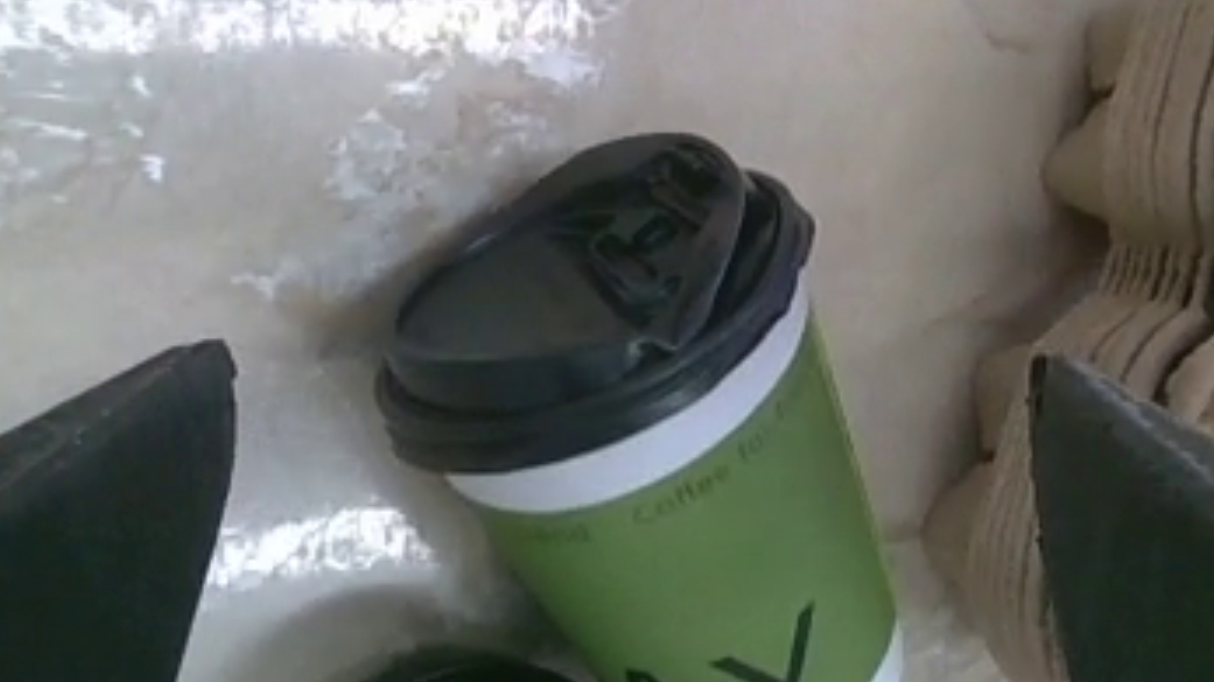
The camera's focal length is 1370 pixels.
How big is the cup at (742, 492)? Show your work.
True size ≈ 12.8 cm
Opposite edges: (501, 215), (898, 672)
Size in the image = √((898 - 501)² + (672 - 215)²) = 605 px
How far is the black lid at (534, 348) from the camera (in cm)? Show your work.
True size ≈ 8.7 cm
Opposite edges: (399, 445), (772, 179)
Size in the image = √((772 - 399)² + (445 - 179)²) = 458 px
Distance = focal length · true size / size in the image = 1370 · 8.7 / 458 = 26.0 cm
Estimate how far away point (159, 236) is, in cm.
26.7
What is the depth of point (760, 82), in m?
0.344
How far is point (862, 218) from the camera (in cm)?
36.1
